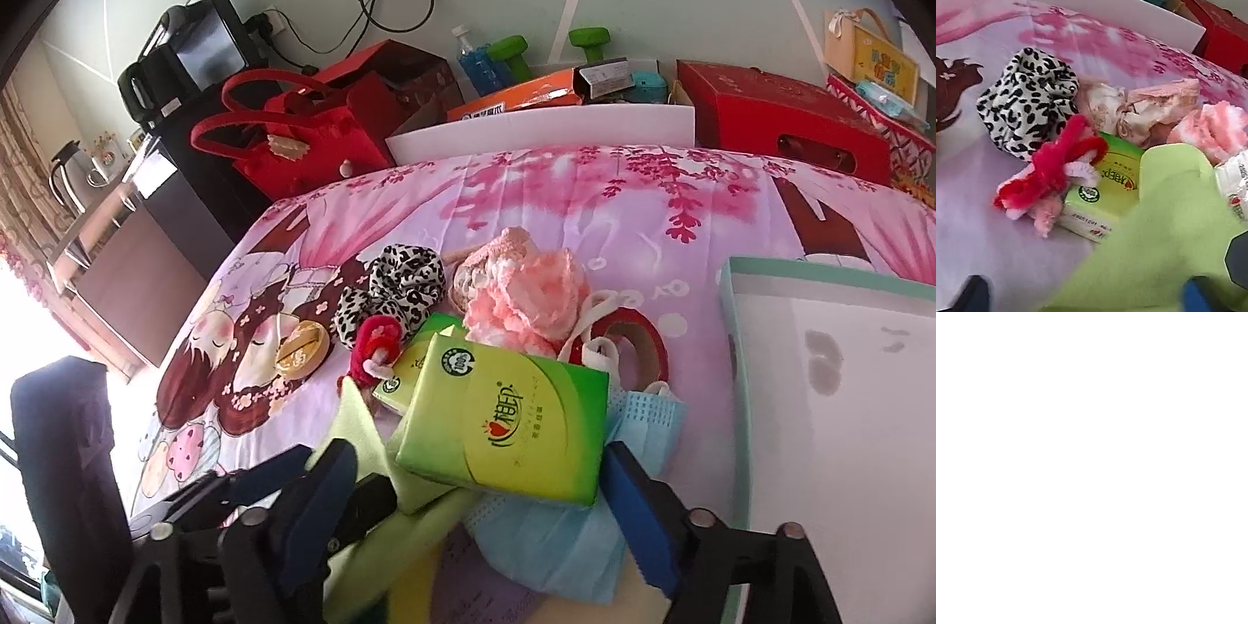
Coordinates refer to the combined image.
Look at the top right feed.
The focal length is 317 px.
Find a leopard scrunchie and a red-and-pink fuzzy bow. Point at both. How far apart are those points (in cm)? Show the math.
Leopard scrunchie: pixel (1029, 96), depth ≈ 14.3 cm
Red-and-pink fuzzy bow: pixel (1050, 173), depth ≈ 14.2 cm
Gap in the image plane ≈ 3.9 cm
Depth gap = 14.3 - 14.2 = 0.1 cm
Distance = √(gap in the image plane² + depth gap²) = √(3.9² + 0.1²) = 3.9 cm
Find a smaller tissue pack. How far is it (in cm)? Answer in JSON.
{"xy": [1102, 189], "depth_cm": 15.8}
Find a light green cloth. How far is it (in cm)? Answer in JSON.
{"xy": [1138, 308], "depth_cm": 12.3}
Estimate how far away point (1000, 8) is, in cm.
29.6
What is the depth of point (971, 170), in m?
0.16
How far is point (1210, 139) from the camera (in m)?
0.16
